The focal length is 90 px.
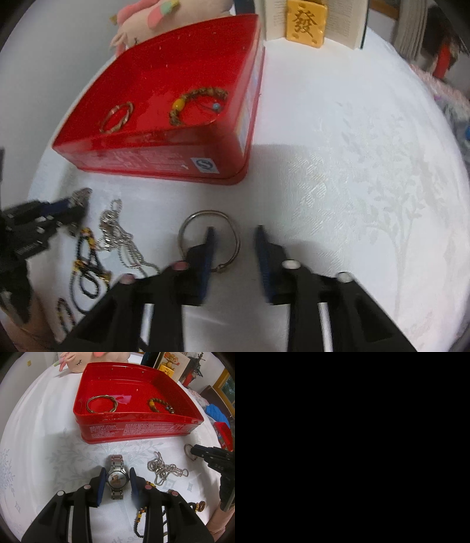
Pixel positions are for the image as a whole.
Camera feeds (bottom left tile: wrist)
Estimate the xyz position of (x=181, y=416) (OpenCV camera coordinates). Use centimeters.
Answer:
(9.6, -4.8, 10.6)

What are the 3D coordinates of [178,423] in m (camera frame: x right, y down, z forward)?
(0.099, -0.042, 0.120)

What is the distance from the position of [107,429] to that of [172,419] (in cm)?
9.5

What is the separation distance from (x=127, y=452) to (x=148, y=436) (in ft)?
0.160

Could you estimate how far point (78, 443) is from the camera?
5.50 inches

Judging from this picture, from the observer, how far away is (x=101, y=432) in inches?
4.47

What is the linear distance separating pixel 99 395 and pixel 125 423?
14.3 centimetres

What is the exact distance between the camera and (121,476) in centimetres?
11.6

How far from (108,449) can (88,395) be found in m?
0.151

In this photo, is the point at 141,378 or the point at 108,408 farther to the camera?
the point at 141,378

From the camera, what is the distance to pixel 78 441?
0.141 m

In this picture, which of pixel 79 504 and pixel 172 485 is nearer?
pixel 79 504

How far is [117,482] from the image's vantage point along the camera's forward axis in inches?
4.49

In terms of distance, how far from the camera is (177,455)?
15.7cm

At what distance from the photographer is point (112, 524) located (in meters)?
0.100

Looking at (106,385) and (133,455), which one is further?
(106,385)

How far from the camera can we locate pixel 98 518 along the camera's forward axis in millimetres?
102
